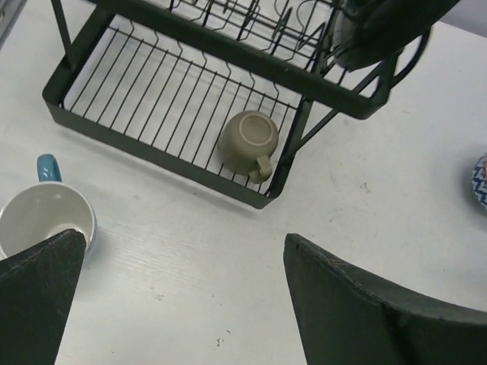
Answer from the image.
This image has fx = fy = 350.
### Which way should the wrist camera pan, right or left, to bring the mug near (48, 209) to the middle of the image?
Left

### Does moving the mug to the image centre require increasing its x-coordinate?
Yes

